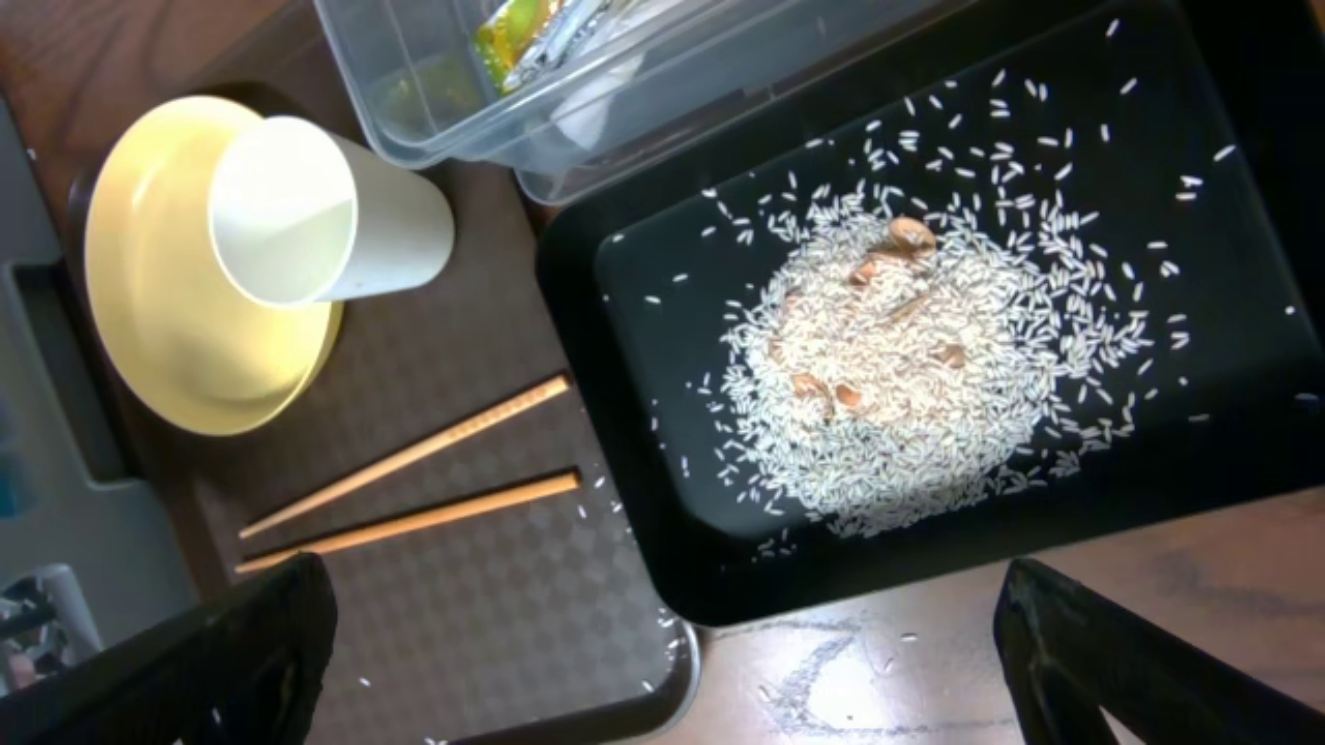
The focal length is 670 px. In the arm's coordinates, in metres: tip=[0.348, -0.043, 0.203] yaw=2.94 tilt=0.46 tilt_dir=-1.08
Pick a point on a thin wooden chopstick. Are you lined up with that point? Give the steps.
Thin wooden chopstick: pixel (549, 390)
Where the gripper would land: (803, 411)
Gap right in the picture ≈ -0.122 m
Gap up in the picture ≈ 0.005 m
Picture right, in the arm's axes = (cos(yaw), sin(yaw)) = (cos(2.94), sin(2.94)) = (-0.980, 0.200)
Picture up, in the arm's axes = (-sin(yaw), cos(yaw)) = (-0.200, -0.980)
Move = gap right · picture right + gap up · picture up = -0.122 · (-0.980, 0.200) + 0.005 · (-0.200, -0.980) = (0.119, -0.029) m
Goal = tip + move = (0.348, -0.043) + (0.119, -0.029) = (0.467, -0.072) m
Distance to move = √(0.119² + (-0.029)²) = 0.122 m
Lined up (within 0.02 m)? 0.122 ≥ 0.02, so no
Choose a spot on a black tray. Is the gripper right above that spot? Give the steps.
Black tray: pixel (1230, 73)
Where the gripper would land: (803, 411)
Gap right in the picture ≈ 0.146 m
Gap up in the picture ≈ 0.127 m
Picture right, in the arm's axes = (cos(yaw), sin(yaw)) = (cos(2.94), sin(2.94)) = (-0.980, 0.200)
Picture up, in the arm's axes = (-sin(yaw), cos(yaw)) = (-0.200, -0.980)
Move = gap right · picture right + gap up · picture up = 0.146 · (-0.980, 0.200) + 0.127 · (-0.200, -0.980) = (-0.168, -0.095) m
Goal = tip + move = (0.348, -0.043) + (-0.168, -0.095) = (0.180, -0.138) m
Distance to move = √((-0.168)² + (-0.095)²) = 0.193 m
Lined up (within 0.02 m)? 0.193 ≥ 0.02, so no
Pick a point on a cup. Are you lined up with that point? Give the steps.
Cup: pixel (328, 224)
Where the gripper would land: (803, 411)
Gap right in the picture ≈ -0.202 m
Gap up in the picture ≈ 0.081 m
Picture right, in the arm's axes = (cos(yaw), sin(yaw)) = (cos(2.94), sin(2.94)) = (-0.980, 0.200)
Picture up, in the arm's axes = (-sin(yaw), cos(yaw)) = (-0.200, -0.980)
Move = gap right · picture right + gap up · picture up = -0.202 · (-0.980, 0.200) + 0.081 · (-0.200, -0.980) = (0.182, -0.120) m
Goal = tip + move = (0.348, -0.043) + (0.182, -0.120) = (0.530, -0.163) m
Distance to move = √(0.182² + (-0.120)²) = 0.218 m
Lined up (within 0.02 m)? 0.218 ≥ 0.02, so no
